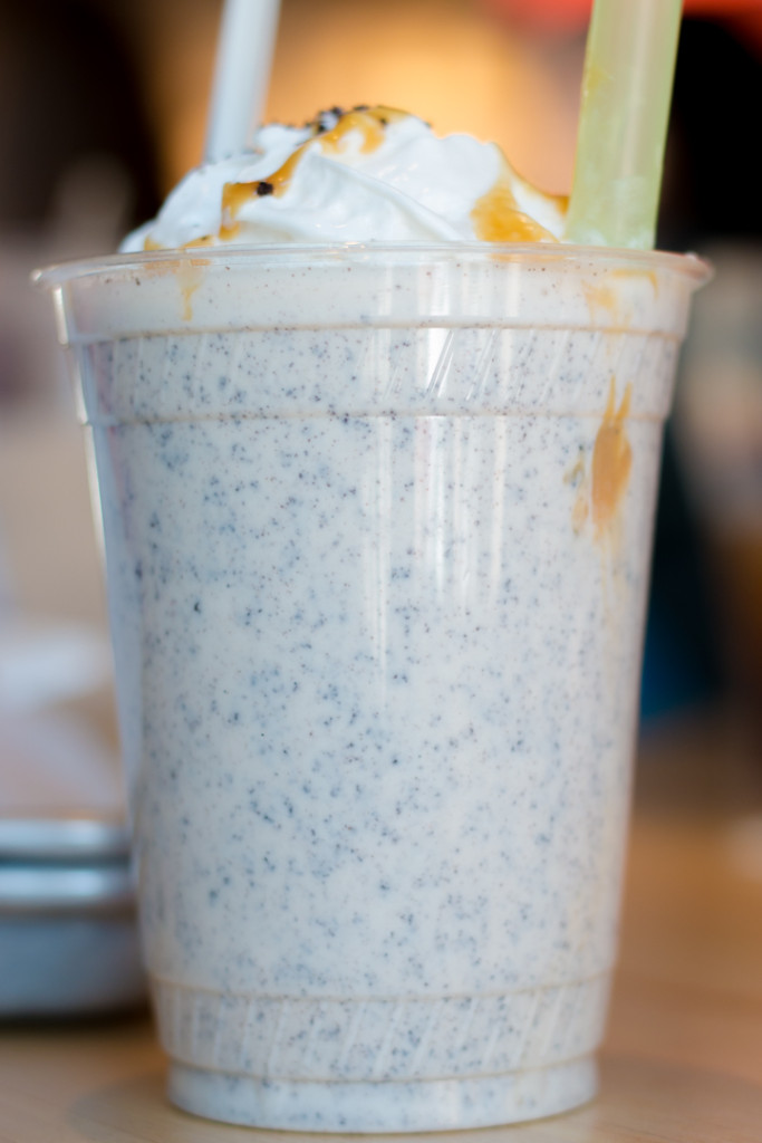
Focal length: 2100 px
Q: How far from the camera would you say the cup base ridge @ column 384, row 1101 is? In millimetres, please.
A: 298
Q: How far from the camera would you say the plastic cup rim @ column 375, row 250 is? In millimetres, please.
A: 288
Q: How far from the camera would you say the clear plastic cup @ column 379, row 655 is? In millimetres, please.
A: 292
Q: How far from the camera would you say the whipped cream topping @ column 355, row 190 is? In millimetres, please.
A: 298
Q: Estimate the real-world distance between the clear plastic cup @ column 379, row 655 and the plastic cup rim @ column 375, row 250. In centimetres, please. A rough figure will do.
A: 6
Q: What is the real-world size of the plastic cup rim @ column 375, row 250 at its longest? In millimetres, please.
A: 95
